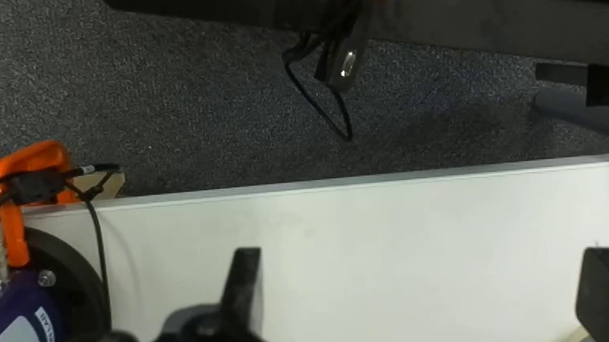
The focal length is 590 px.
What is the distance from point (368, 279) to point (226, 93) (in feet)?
2.584

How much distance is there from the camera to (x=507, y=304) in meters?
0.507

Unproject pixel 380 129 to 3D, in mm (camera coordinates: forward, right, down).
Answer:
(1245, 162, -88)

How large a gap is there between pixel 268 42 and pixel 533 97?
56.2 centimetres

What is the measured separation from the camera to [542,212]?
1.602 ft

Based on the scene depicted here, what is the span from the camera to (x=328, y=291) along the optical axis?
504 millimetres

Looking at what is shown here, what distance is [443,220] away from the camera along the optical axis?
490mm

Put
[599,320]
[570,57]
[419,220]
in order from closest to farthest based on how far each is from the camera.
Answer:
[599,320], [570,57], [419,220]

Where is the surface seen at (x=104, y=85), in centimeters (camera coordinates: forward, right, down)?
(120.4, -40.8, -17.3)

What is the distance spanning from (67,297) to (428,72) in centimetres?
91.4

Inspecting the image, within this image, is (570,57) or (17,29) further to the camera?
(17,29)

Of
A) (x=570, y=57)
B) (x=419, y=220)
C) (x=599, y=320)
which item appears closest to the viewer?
(x=599, y=320)

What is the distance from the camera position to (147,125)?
4.031 ft

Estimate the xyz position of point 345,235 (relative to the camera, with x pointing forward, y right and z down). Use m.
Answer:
(0.494, 0.035, 0.055)

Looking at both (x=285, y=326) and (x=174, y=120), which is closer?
(x=285, y=326)

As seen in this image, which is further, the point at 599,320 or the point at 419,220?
the point at 419,220

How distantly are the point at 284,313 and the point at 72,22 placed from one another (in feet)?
2.947

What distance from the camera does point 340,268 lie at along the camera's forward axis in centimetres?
50.0

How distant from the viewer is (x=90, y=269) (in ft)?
1.609

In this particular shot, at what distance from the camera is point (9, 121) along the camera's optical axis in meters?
1.215

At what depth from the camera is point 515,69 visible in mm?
1214

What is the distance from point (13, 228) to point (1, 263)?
2.8 cm

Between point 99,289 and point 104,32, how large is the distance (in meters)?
0.813
